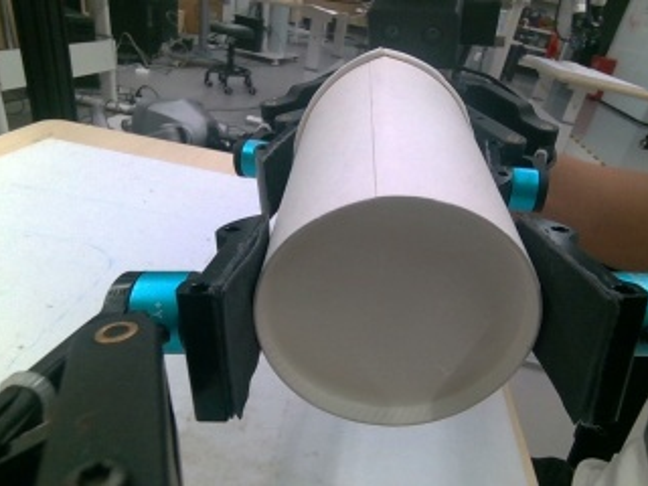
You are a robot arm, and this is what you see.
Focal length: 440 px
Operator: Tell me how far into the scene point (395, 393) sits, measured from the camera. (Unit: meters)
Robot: 0.090 m
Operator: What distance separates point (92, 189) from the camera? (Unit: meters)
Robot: 0.451 m
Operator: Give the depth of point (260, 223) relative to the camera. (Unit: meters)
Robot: 0.098 m
